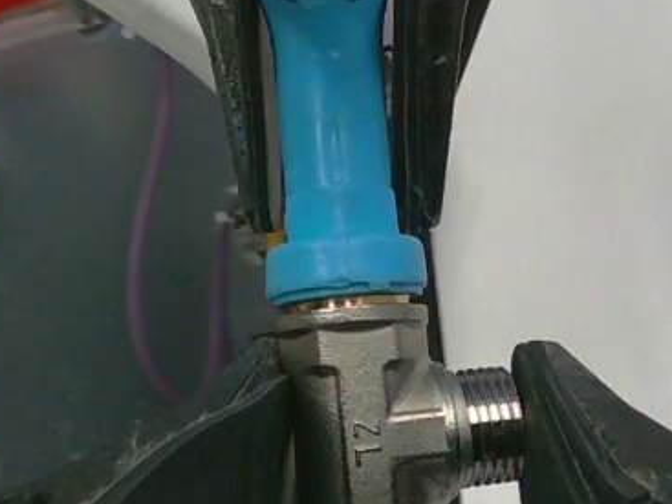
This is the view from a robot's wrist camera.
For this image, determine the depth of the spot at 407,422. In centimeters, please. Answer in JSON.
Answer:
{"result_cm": 11.7}
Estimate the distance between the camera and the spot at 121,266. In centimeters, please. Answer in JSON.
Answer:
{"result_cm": 64.1}
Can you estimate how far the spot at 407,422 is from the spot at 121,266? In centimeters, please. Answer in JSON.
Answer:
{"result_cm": 55.2}
